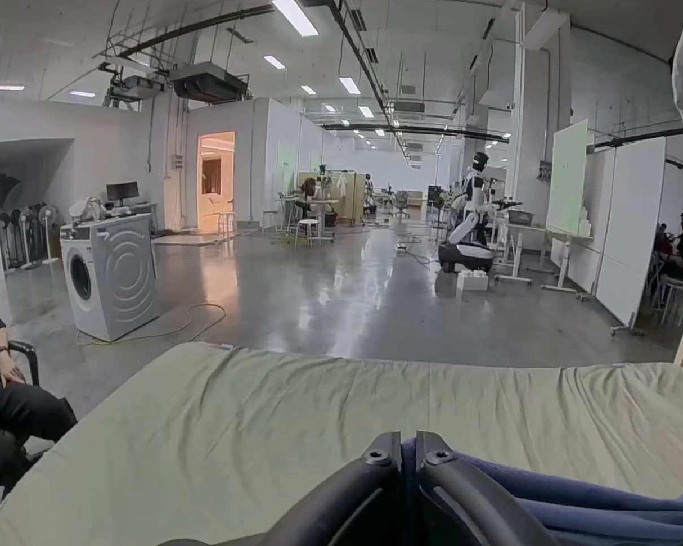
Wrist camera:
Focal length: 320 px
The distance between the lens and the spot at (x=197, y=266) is 4.23 m.
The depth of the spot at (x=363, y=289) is 3.28 m.
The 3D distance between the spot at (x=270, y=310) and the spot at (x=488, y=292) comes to 2.26 m.
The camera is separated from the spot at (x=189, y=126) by 6.57 m.
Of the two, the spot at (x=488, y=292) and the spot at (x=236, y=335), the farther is the spot at (x=488, y=292).
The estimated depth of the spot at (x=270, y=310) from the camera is 2.72 m.
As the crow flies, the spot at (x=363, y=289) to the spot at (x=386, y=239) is 2.82 m.
